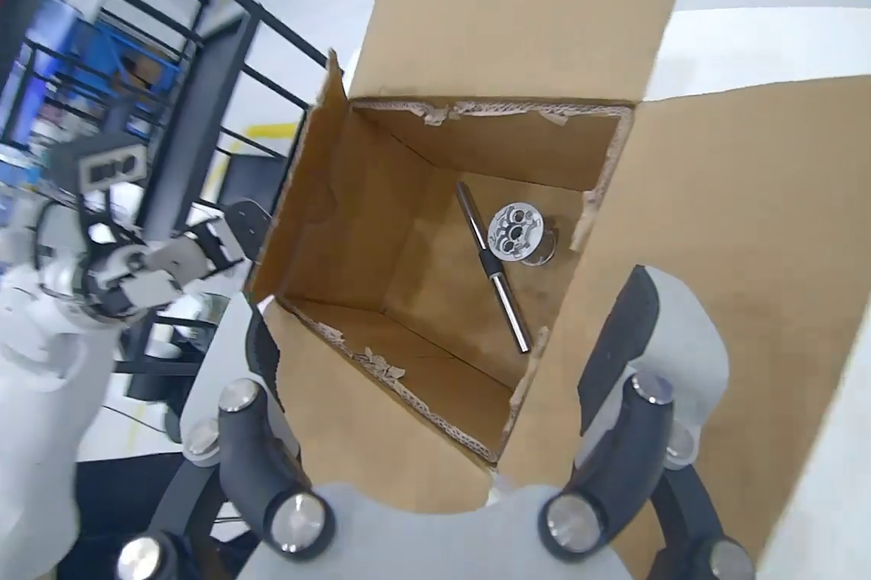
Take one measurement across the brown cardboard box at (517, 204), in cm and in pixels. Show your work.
True size ~ 40.5 cm
Edge pixels: (304, 131), (858, 323)
Size in pixels = sqrt((858 - 304)**2 + (323 - 131)**2) = 586 px
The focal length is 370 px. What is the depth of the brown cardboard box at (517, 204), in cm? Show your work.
Distance from the camera = focal length * true size / size in pixels = 370 * 40.5 / 586 = 25.6 cm
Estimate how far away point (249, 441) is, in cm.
6.8
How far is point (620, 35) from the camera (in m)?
0.23
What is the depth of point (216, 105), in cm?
70.8
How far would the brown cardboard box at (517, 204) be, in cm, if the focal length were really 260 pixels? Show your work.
Distance from the camera = focal length * true size / size in pixels = 260 * 40.5 / 586 = 18.0 cm
